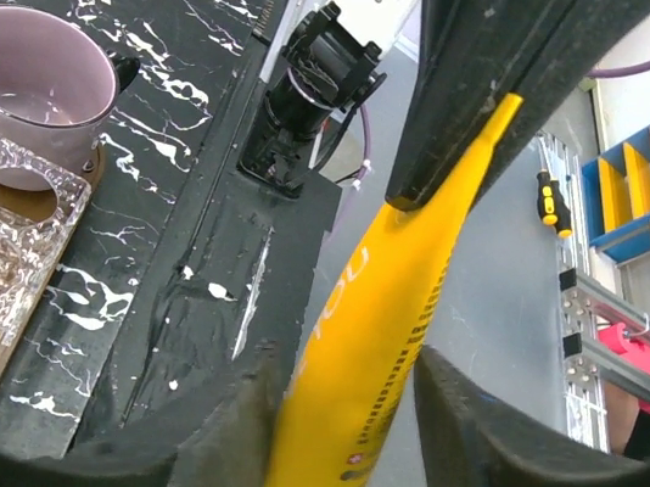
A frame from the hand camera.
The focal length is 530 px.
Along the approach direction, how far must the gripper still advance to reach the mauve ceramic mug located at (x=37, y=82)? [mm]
265 millimeters from the fingertips.

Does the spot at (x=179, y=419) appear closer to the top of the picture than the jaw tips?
No.

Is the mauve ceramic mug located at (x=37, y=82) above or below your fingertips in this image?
The mauve ceramic mug located at (x=37, y=82) appears above the fingertips in the image.

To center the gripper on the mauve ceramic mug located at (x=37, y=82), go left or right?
Hmm, left.

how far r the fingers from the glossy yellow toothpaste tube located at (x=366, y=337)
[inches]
Estimated at 1.7 inches.

